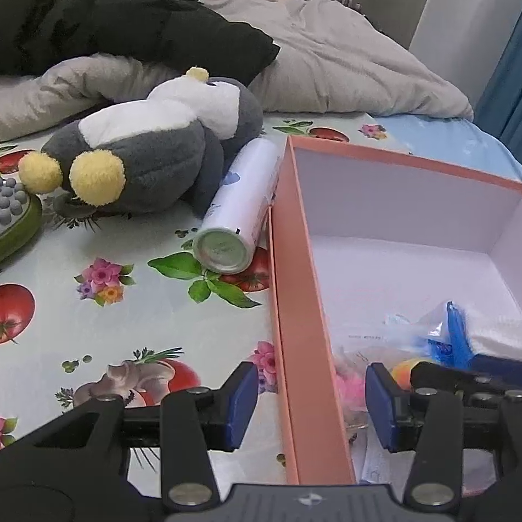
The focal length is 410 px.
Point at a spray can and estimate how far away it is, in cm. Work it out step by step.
Pixel: (236, 206)
Edges: (215, 196), (265, 211)
Size in pixels = √((265 − 215)² + (211 − 196)²) = 52 px
Physical size ≈ 5.2 cm
Depth = focal length × physical size / size in pixels = 410 × 5.2 / 52 = 41.0 cm
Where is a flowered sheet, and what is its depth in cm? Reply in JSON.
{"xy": [56, 273], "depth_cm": 33.9}
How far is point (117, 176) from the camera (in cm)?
31.3
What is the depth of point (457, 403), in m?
0.091
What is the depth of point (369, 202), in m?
0.442
